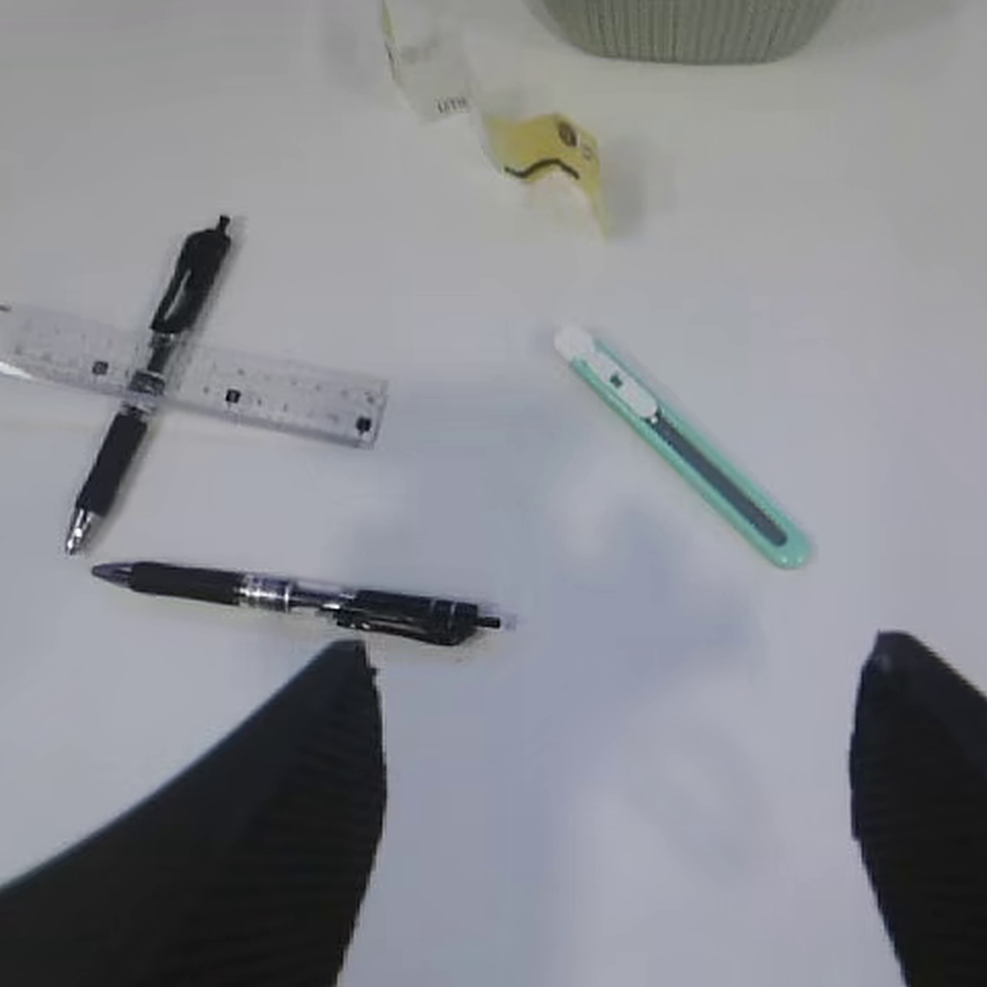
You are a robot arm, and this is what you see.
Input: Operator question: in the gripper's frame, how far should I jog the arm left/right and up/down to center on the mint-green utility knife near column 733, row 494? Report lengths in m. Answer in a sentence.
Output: To center the mint-green utility knife near column 733, row 494 on the tool axis, the gripper moves 0.049 meters to the right and 0.094 meters down.
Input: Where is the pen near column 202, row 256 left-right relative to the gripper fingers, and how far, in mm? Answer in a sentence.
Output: Measured left/right from the fingertips, the pen near column 202, row 256 sits 158 millimeters to the left.
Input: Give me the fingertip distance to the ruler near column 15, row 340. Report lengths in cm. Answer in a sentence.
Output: Measured from the fingertips, the ruler near column 15, row 340 is 37.2 centimeters away.
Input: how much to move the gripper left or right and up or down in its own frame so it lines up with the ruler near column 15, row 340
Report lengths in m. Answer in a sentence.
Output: In the end effector's frame, pointing the fingers straight at the ruler near column 15, row 340 calls for a shift of 0.228 meters to the left and 0.051 meters down.
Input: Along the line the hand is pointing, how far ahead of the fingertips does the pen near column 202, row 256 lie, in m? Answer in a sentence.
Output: Only counting the approach direction, the pen near column 202, row 256 is forward of the fingertip plane by 0.307 meters.
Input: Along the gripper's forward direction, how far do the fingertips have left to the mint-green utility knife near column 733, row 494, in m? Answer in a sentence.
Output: In the gripper's forward direction, the gap from the tips to the mint-green utility knife near column 733, row 494 measures 0.231 meters.
